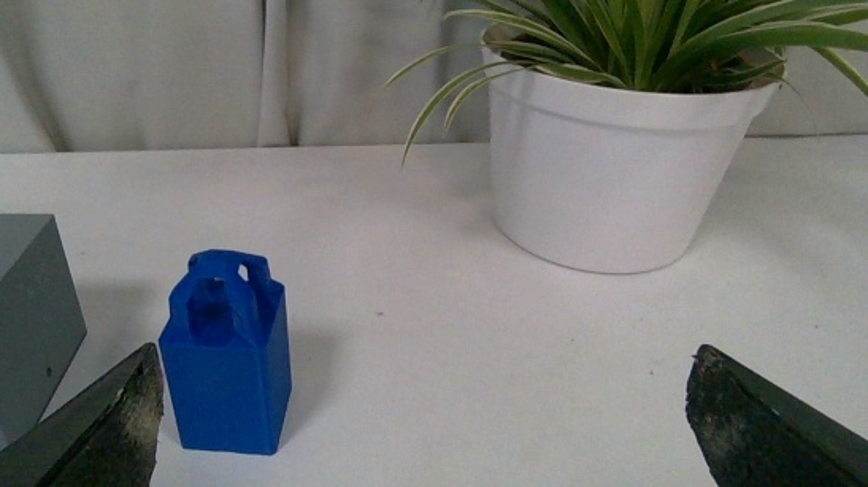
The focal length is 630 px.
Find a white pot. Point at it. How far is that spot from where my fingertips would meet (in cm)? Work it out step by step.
Where the fingertips would meet: at (410, 358), depth ≈ 10.0 cm
White pot: at (605, 173), depth ≈ 36.7 cm
Ahead = object depth - fingertip depth = 36.7 - 10.0 = 26.7 cm
Right of the fingertips ≈ 13.4 cm
Down from the fingertips ≈ -4.8 cm
Straight-line distance = √(ahead² + right² + down²) = √(26.7² + 13.4² + (-4.8)²) = 30.3 cm
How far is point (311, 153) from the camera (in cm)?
58.5
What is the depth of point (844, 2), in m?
0.29
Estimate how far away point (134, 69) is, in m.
0.55
